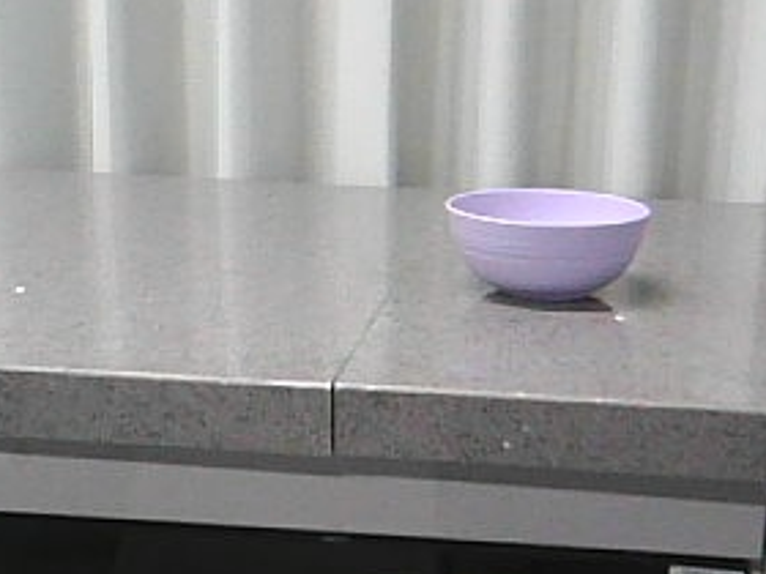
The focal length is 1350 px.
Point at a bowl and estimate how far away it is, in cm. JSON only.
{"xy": [537, 241], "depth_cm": 82.7}
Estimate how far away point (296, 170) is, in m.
1.356
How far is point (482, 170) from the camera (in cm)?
130.2
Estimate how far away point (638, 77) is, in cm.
125.4
